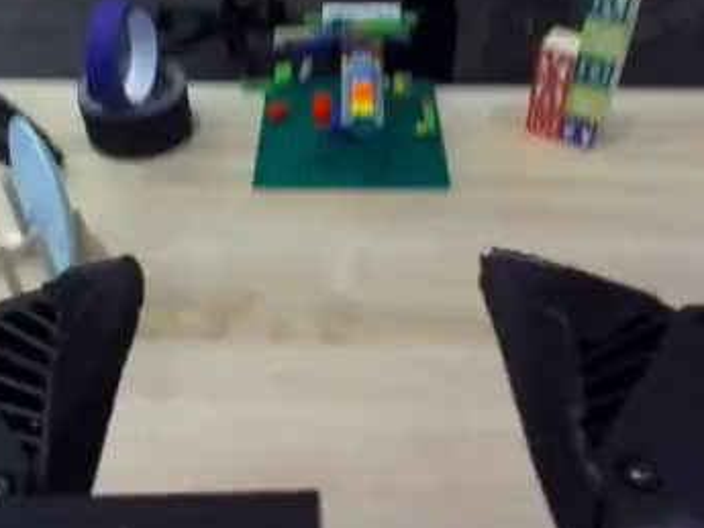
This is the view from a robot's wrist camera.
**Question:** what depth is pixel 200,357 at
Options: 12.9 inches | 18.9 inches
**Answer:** 18.9 inches

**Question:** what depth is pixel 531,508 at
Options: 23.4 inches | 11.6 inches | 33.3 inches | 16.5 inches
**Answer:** 16.5 inches

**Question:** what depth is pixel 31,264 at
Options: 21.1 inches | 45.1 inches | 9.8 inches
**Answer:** 21.1 inches

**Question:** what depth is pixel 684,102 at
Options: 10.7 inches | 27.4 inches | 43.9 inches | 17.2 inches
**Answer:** 27.4 inches

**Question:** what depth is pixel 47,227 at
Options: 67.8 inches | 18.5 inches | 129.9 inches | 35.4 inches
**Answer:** 18.5 inches

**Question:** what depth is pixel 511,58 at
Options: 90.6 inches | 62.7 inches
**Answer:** 90.6 inches

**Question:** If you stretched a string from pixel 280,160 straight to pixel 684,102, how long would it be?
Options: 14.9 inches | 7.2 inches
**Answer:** 14.9 inches

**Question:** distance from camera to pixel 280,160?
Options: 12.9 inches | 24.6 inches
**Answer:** 24.6 inches

